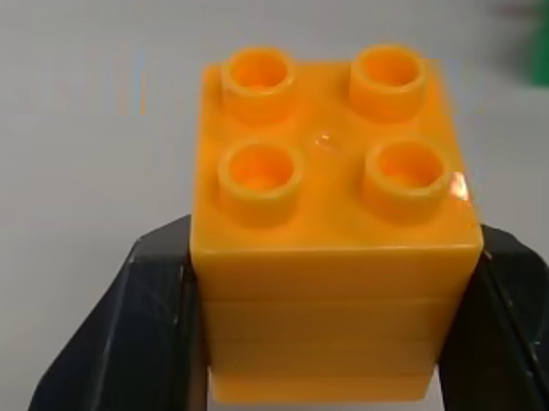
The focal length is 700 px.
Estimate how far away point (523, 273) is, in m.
0.075
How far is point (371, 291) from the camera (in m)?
0.080
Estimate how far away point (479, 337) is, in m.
0.076
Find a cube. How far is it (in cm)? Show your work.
Position in the image: (330, 220)
Opposite edges: (193, 226), (478, 222)
Size in pixels = √((478 - 193)² + (226 - 222)²) = 285 px
Physical size ≈ 3.2 cm
Depth = focal length · physical size / size in pixels = 700 · 3.2 / 285 = 7.9 cm
